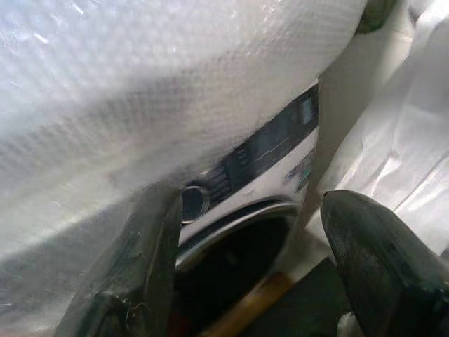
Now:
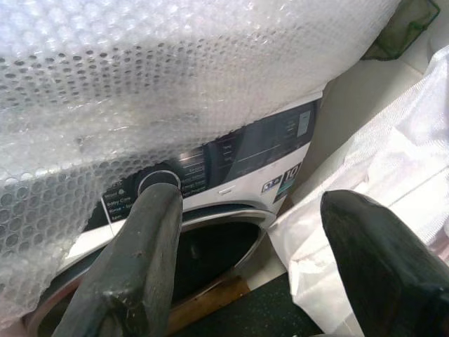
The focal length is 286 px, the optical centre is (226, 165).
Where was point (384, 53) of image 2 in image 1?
[367, 25]
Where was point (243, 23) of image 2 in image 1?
[234, 43]
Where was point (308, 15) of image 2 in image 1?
[288, 17]
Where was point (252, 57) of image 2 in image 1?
[247, 67]
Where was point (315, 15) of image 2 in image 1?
[294, 15]
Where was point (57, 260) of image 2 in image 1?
hidden
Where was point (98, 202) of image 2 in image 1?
hidden
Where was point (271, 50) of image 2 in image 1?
[263, 56]
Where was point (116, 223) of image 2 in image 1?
hidden
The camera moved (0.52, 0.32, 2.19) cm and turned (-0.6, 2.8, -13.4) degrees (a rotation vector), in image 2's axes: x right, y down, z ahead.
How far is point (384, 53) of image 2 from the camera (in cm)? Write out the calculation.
In image 1: (367, 25)
Lens distortion: small
With the camera's turn undone = (367, 25) rotated by (0.6, -2.8, 13.4) degrees = (379, 59)
Parallax in y = 59 - 53 = 6 px, too small to triangulate
Depth by eye ≈ 44.6 cm
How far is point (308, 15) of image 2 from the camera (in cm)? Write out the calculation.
In image 1: (288, 17)
Lens distortion: small
With the camera's turn undone = (288, 17) rotated by (0.6, -2.8, 13.4) degrees = (306, 32)
Parallax in y = 32 - 15 = 17 px
Pixels from centre = 32 - 165 = -133 px
Depth = (focal length * move down - pixels from centre * move ahead) / parallax = (286 * 0.32 - (-133) * 2.19) / 17 = (91.52 - (-291.27)) / 17 = 382.79 / 17 = 22.5 cm
